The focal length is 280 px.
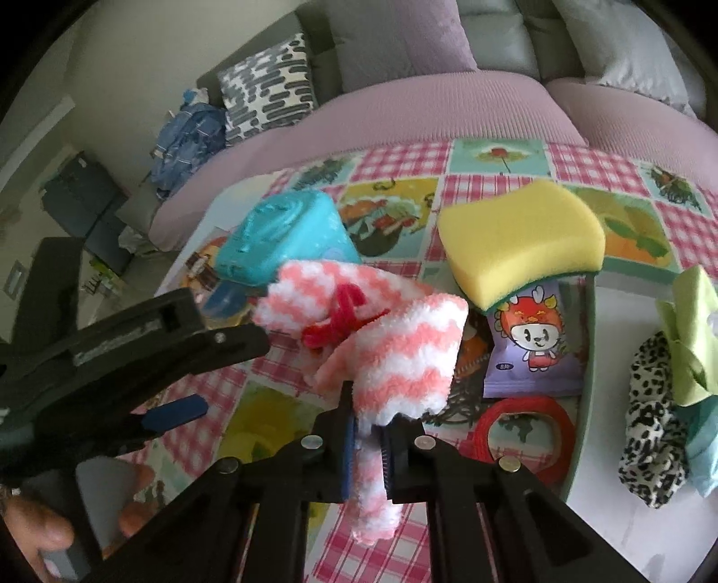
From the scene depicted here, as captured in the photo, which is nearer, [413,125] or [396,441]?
[396,441]

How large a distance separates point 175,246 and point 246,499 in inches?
47.13

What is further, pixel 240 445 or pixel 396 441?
pixel 240 445

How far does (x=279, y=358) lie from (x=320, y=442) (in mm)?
152

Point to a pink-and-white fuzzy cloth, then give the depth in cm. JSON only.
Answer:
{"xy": [395, 350], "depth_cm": 11.0}

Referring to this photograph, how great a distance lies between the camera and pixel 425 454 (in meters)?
0.070

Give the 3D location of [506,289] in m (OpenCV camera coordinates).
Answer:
(0.072, -0.014, 0.126)

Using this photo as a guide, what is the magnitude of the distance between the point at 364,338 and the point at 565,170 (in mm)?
277

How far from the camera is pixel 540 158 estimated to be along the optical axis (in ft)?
0.721

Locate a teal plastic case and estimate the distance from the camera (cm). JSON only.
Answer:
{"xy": [287, 238], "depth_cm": 14.8}

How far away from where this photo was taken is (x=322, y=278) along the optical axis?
0.464ft

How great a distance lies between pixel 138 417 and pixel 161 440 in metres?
0.140

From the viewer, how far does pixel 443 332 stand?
0.116 metres

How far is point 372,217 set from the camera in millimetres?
264

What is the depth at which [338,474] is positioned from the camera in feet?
0.215

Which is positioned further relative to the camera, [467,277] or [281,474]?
[467,277]

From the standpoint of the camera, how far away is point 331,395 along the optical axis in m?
0.130

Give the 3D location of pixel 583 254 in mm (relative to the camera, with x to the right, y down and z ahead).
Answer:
(115, -32, 108)

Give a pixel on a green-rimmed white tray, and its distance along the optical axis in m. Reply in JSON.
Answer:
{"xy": [588, 359], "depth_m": 0.112}

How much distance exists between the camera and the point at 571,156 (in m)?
0.205

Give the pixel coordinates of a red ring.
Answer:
(525, 431)

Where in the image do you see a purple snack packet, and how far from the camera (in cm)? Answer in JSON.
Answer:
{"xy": [530, 350], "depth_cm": 12.6}

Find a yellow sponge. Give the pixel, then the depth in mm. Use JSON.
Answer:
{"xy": [521, 238], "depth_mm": 121}
